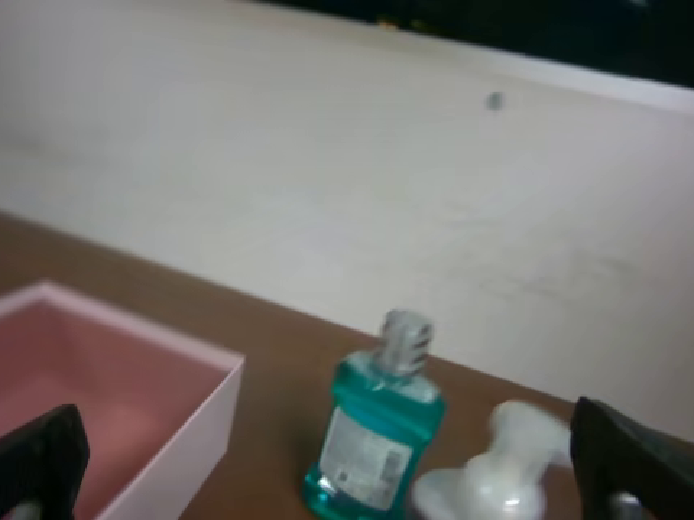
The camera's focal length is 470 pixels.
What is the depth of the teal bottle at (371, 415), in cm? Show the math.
Actual size ≈ 6.8 cm
Opposite edges: (334, 405), (434, 434)
Apparent size = √((434 - 334)² + (434 - 405)²) = 104 px
Distance from the camera = focal length × actual size / apparent size = 470 × 6.8 / 104 = 30.7 cm
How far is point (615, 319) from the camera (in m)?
0.569
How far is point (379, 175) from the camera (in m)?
0.601
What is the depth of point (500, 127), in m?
0.546
